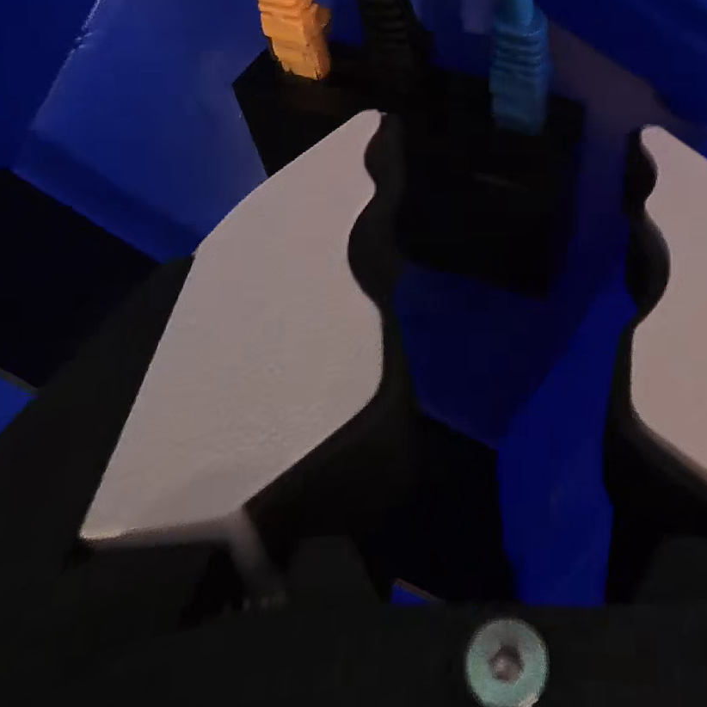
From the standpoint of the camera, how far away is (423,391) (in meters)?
0.241

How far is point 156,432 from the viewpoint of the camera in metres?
0.078

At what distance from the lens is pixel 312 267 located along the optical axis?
0.303 feet

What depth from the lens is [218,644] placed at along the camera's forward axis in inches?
2.33

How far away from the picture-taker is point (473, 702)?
5.4cm

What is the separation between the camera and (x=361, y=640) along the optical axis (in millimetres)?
57

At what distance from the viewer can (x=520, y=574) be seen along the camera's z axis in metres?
0.196

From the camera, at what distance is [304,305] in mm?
88

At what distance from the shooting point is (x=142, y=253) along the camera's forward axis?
0.793 ft
